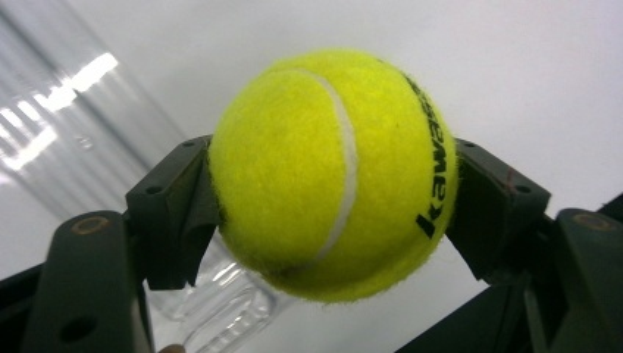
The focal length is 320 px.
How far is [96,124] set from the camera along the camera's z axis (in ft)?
0.626

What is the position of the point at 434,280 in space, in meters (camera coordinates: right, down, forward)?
(0.090, 0.076, 0.234)

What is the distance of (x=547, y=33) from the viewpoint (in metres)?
0.204

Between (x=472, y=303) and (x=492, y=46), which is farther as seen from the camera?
(x=472, y=303)

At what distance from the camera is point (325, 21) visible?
0.627ft

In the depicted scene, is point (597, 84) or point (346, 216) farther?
point (597, 84)

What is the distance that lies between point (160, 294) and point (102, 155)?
0.328 ft

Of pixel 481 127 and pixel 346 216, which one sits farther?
pixel 481 127

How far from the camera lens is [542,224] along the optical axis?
7.2cm

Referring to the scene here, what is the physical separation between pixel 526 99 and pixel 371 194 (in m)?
0.209

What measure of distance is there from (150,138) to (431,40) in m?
0.185

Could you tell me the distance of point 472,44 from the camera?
0.661ft

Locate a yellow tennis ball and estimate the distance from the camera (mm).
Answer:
(331, 172), 60 mm

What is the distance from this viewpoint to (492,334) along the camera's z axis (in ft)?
0.810

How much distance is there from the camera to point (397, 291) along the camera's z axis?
0.234 meters

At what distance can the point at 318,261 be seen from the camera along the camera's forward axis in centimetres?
6.6

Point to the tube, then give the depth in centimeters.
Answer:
(90, 140), 19.3 centimeters

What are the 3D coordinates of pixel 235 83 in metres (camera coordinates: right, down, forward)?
(-0.046, -0.057, 0.194)

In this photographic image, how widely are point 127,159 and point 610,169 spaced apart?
331mm
